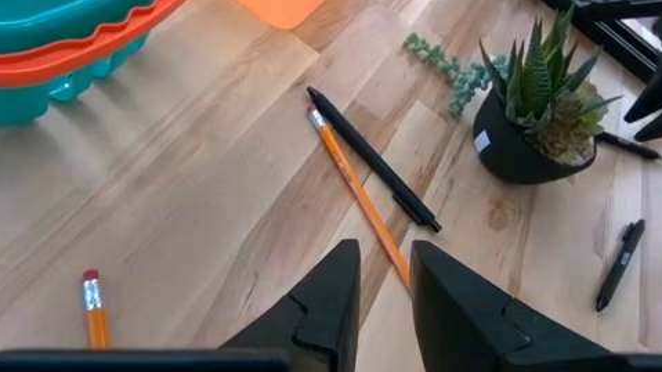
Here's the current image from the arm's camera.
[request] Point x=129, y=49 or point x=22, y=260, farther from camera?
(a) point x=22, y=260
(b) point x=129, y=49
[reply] (b) point x=129, y=49
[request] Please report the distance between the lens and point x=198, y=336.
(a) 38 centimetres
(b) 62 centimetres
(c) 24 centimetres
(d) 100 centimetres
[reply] (c) 24 centimetres
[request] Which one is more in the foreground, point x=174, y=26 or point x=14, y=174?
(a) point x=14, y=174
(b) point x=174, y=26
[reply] (a) point x=14, y=174
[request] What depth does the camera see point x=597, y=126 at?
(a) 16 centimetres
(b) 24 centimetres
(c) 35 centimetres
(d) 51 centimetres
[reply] (c) 35 centimetres
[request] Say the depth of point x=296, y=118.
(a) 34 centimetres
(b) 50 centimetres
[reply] (a) 34 centimetres
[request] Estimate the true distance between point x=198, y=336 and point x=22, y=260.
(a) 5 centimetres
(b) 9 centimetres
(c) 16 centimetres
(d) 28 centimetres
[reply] (b) 9 centimetres
